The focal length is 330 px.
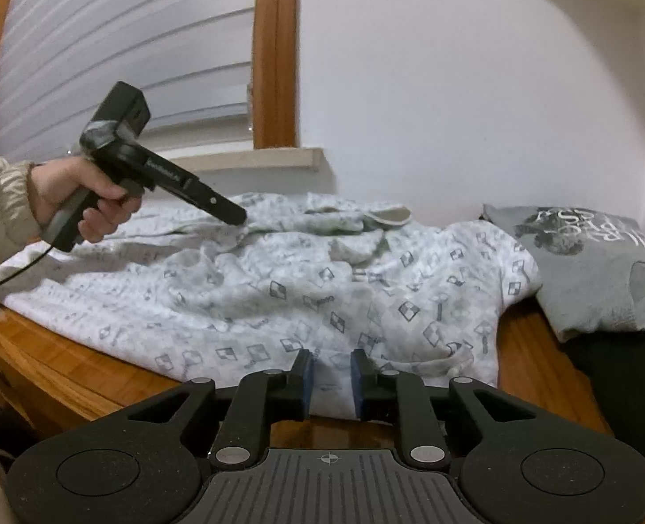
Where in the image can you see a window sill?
(245,159)

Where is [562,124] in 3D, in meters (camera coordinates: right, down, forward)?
(0.351, -0.212, 0.360)

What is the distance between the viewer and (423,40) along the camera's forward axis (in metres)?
0.39

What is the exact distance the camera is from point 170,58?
54.2 centimetres

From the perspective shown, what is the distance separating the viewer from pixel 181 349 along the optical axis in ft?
0.52

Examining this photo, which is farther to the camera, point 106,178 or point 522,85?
point 522,85

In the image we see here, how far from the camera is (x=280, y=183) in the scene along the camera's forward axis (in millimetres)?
517

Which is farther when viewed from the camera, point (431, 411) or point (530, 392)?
point (530, 392)

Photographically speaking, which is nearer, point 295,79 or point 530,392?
point 530,392

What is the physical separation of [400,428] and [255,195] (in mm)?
474

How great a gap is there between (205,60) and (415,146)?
442 mm

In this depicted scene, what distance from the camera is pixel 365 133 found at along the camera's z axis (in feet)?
1.49

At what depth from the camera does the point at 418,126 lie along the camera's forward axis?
0.43m

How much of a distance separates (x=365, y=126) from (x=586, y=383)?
424 millimetres

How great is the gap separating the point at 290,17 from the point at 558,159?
0.46m

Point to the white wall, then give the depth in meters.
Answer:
(457, 95), 0.400 meters

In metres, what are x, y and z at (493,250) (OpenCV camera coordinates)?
(0.118, -0.009, 0.208)

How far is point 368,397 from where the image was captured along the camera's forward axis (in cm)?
8.7

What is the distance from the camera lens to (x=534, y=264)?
19.2 centimetres
